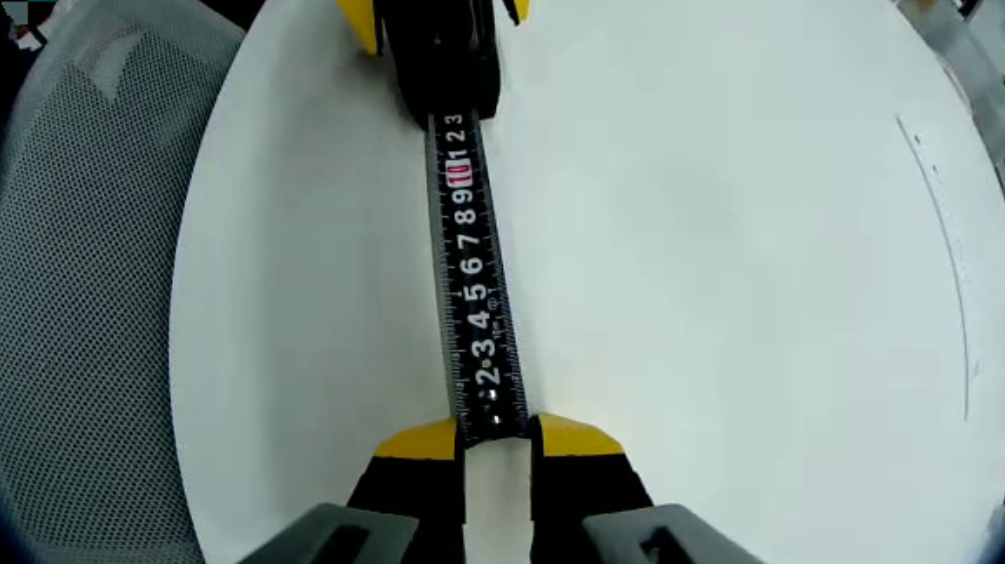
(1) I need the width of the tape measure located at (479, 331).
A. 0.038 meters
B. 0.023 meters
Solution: B. 0.023 meters
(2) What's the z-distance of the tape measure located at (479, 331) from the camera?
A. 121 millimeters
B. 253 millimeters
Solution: A. 121 millimeters
